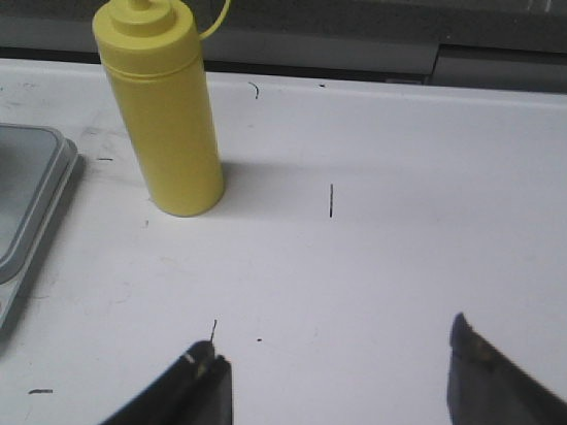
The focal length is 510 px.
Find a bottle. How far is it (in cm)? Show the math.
Location: (147, 38)
Endpoints: (122, 116), (208, 92)
Span in pixels = √((208 - 122)² + (116 - 92)²) = 89 px
True span ≈ 5.8 cm
Depth = focal length × true span / span in pixels = 510 × 5.8 / 89 = 33.2 cm
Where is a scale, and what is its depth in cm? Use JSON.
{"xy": [37, 159], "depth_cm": 41.0}
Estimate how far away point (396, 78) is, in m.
0.553
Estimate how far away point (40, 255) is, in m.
0.401
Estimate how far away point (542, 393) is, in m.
0.085
